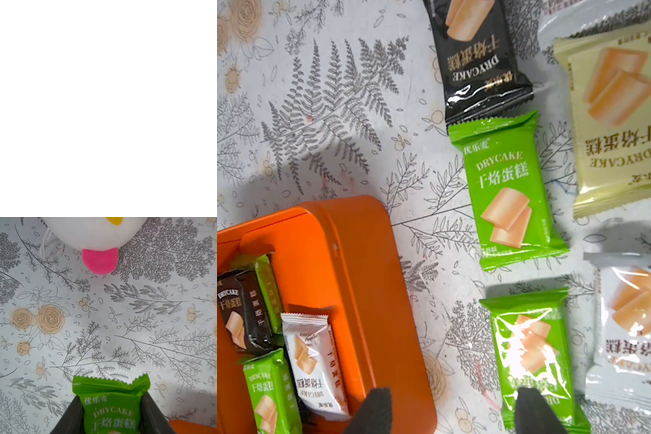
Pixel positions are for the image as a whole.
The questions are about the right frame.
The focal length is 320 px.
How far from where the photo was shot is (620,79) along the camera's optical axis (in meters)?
0.144

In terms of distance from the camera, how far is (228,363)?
0.958ft

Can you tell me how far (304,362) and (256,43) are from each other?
24.9 centimetres

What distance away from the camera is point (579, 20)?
0.503 feet

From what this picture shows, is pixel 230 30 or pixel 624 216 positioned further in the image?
pixel 230 30

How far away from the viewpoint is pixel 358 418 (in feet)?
0.261

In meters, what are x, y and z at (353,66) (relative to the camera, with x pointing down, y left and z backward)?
(-0.099, 0.056, -0.233)

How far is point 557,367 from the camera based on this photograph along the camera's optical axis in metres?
0.174

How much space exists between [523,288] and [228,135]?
0.293 m

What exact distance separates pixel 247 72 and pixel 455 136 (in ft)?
0.688

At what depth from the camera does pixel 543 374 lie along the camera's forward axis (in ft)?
0.586

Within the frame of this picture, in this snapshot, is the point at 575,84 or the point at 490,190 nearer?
the point at 575,84

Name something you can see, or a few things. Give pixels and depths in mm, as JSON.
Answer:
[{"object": "cookies", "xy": [510, 190], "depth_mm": 176}]

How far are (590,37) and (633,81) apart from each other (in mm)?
31

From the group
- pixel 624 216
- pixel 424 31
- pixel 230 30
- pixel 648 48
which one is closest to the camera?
pixel 648 48

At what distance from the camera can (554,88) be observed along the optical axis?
172 mm

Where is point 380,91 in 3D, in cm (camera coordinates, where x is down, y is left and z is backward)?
(-8.0, 3.5, -22.5)

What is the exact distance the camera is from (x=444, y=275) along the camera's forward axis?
22.0cm
